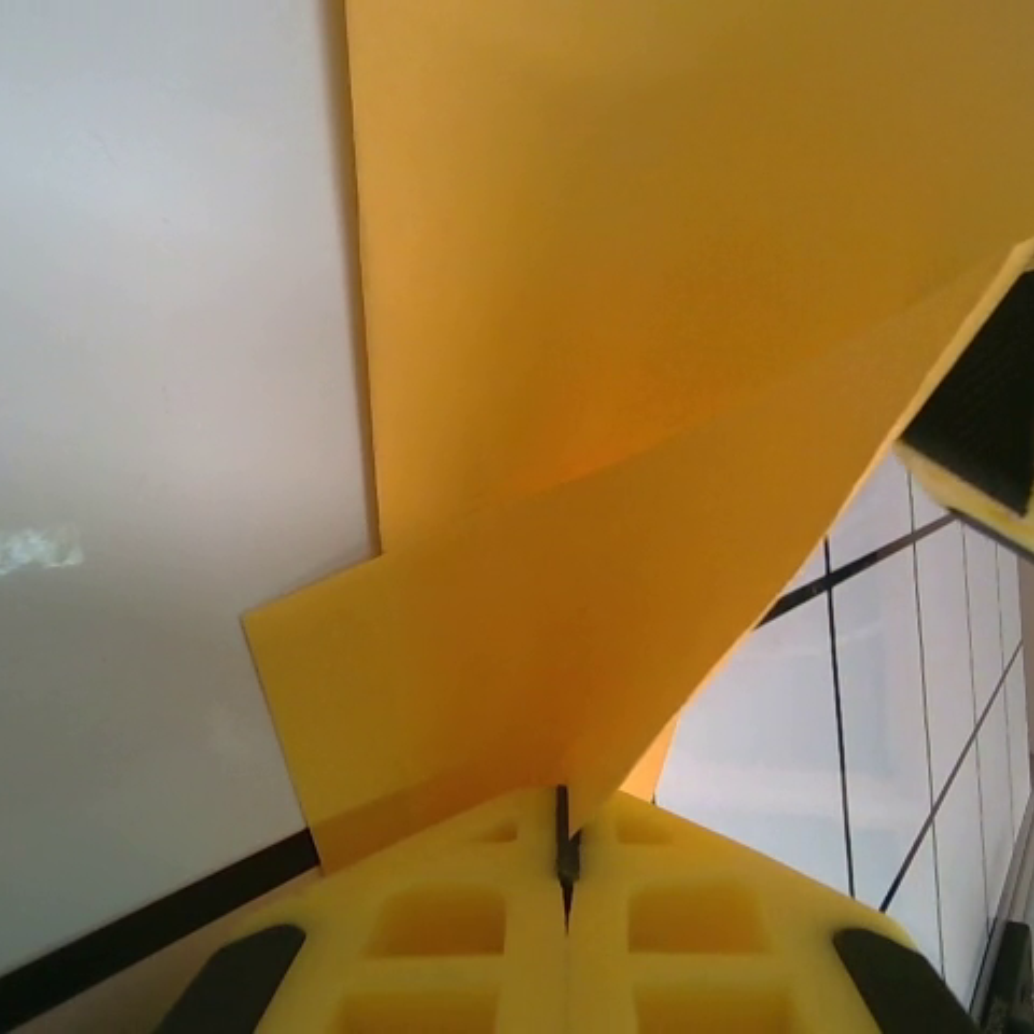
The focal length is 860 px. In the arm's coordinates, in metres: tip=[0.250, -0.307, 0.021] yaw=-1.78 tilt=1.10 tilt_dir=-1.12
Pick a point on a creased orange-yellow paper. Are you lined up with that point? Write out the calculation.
Creased orange-yellow paper: pixel (681, 246)
Spot straight below the gripper: (474, 817)
Offset right in the picture ≈ -0.005 m (measured parallel to the ground, though from here the point appears right of the landing spot)
Offset up in the picture ≈ 0.061 m
Picture right, in the arm's axes = (cos(yaw), sin(yaw)) = (cos(-1.78), sin(-1.78)) = (-0.208, -0.978)
Picture up, in the arm's axes = (-sin(yaw), cos(yaw)) = (0.978, -0.208)
Move = offset right · picture right + offset up · picture up = -0.005 · (-0.208, -0.978) + 0.061 · (0.978, -0.208) = (0.061, -0.008) m
New position = tip + move = (0.250, -0.307) + (0.061, -0.008) = (0.311, -0.315) m
Distance to move = √(0.061² + (-0.008)²) = 0.062 m
Lined up (within 0.02 m)? 0.062 ≥ 0.02, so no
